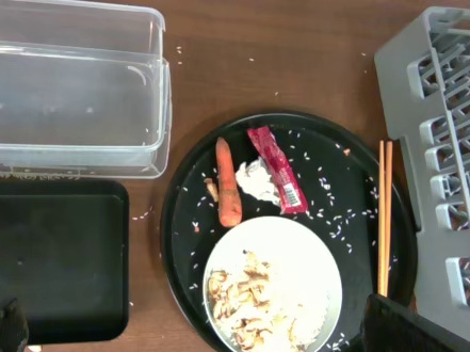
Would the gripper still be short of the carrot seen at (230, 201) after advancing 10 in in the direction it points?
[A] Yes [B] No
[A]
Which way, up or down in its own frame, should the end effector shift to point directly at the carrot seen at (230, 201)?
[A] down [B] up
[A]
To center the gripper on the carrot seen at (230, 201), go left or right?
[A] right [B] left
[A]
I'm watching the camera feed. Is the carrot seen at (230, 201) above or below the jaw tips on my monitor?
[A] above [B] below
[A]
